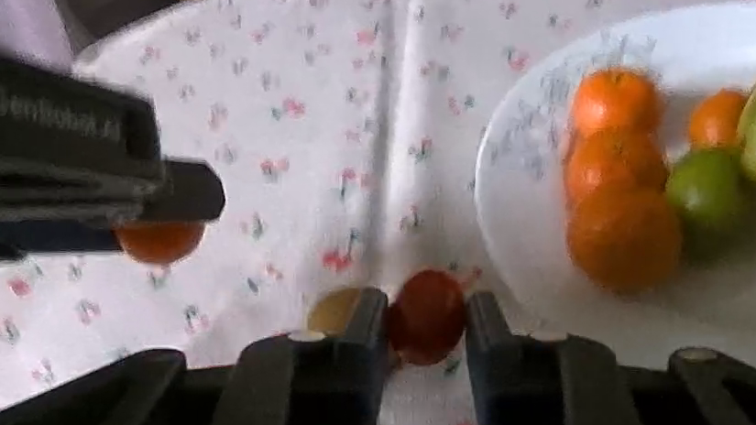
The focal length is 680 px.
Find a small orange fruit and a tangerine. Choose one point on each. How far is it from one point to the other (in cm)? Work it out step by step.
Small orange fruit: at (623, 234), depth ≈ 17.2 cm
Tangerine: at (613, 156), depth ≈ 20.2 cm
Difference in the image plane ≈ 2.1 cm
Depth difference = 20.2 - 17.2 = 3.0 cm
Total distance = √(difference in the image plane² + depth difference²) = √(2.1² + 3.0²) = 3.7 cm
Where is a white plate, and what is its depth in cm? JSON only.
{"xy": [740, 305], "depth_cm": 17.5}
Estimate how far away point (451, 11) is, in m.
0.355
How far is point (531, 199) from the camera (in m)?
0.221
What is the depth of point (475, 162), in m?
0.260
